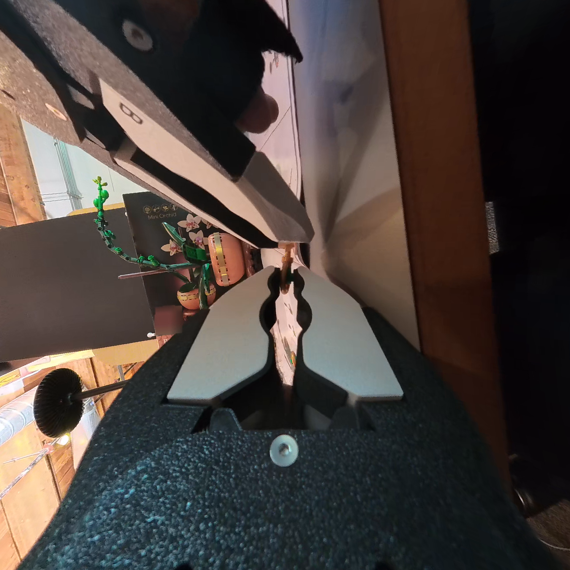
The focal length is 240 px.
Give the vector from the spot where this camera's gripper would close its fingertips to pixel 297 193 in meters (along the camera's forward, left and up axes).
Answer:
(0.013, -0.008, 0.051)

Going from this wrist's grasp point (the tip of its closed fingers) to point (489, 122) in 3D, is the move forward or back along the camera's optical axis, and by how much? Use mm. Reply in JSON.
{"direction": "back", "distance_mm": 66}

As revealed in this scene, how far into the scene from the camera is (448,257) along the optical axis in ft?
0.254

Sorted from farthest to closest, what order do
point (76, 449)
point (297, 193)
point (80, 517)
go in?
point (76, 449)
point (297, 193)
point (80, 517)

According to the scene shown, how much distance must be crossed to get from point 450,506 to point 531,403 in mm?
66

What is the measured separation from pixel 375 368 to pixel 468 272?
46 mm

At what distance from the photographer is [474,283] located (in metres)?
0.080

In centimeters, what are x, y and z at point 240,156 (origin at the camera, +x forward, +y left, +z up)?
(7.9, 1.5, 4.2)

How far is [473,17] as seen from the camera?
0.076 m

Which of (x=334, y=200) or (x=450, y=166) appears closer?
(x=450, y=166)

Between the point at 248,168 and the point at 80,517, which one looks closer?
the point at 80,517

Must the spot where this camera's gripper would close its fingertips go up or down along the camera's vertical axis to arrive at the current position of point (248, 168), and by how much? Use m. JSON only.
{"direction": "up", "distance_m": 0.031}

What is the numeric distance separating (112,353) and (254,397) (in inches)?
24.06

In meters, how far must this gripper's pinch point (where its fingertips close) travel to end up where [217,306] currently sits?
0.057

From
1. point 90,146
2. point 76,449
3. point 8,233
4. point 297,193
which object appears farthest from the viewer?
point 76,449

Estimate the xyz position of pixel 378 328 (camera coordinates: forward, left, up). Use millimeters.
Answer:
(85, -33, -15)

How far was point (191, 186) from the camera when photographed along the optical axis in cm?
11.2

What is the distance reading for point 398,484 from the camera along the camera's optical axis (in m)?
0.045

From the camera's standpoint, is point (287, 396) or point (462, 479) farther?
point (287, 396)

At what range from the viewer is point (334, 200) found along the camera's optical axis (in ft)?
0.373

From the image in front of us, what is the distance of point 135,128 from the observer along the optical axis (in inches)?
2.98

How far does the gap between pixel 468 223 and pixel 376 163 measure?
3.6cm

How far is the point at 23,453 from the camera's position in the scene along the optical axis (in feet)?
8.260

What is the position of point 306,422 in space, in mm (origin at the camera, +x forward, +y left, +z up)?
(81, -7, -46)

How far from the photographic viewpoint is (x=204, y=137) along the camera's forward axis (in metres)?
0.069

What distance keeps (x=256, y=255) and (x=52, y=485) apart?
417.6cm

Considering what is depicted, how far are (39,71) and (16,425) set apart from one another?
3.160m
